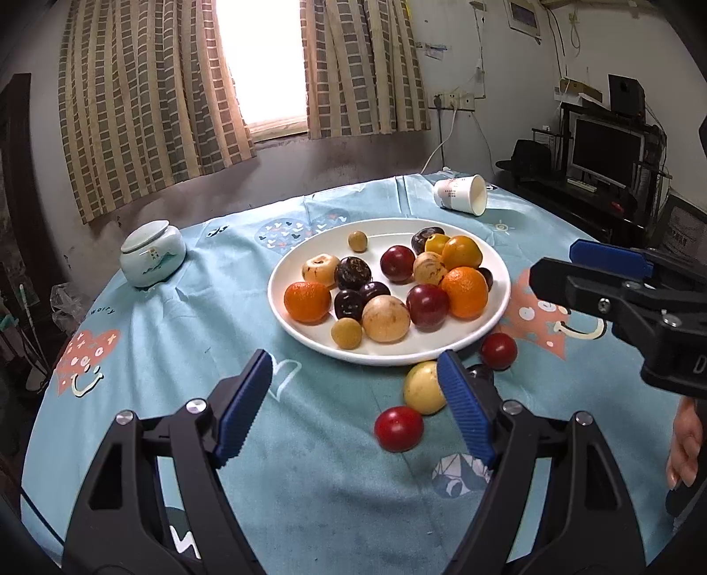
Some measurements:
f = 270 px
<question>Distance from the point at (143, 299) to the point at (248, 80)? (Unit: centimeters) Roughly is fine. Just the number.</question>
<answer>88</answer>
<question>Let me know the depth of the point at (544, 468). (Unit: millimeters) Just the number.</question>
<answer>116</answer>
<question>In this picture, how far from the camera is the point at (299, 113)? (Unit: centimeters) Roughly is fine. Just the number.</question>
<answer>89</answer>
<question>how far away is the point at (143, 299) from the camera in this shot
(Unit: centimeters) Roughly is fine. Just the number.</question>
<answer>34</answer>
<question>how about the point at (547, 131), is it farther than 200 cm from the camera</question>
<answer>no</answer>
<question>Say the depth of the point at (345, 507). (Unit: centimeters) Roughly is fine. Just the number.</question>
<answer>13</answer>
